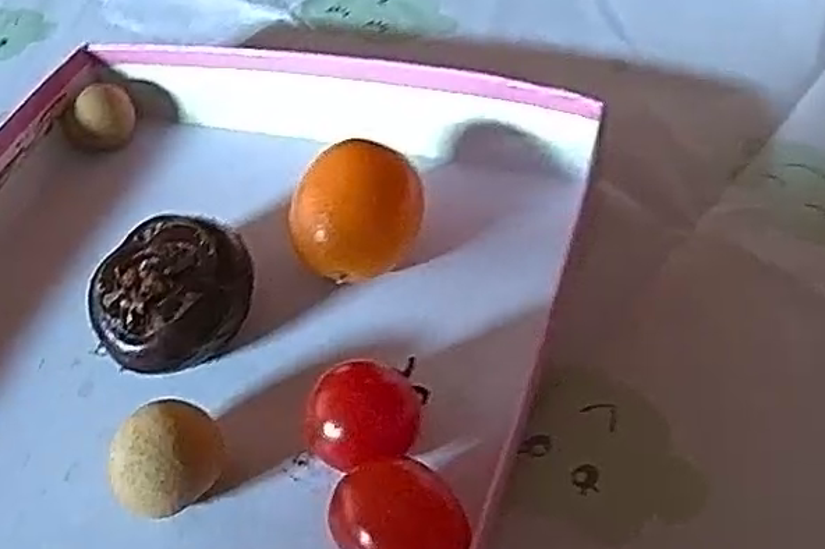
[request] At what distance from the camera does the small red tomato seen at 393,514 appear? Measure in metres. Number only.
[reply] 0.17
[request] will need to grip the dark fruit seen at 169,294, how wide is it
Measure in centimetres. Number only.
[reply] 4
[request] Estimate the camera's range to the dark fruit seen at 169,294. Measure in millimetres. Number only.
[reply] 212
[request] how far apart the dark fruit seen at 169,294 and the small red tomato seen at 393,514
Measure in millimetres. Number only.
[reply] 84
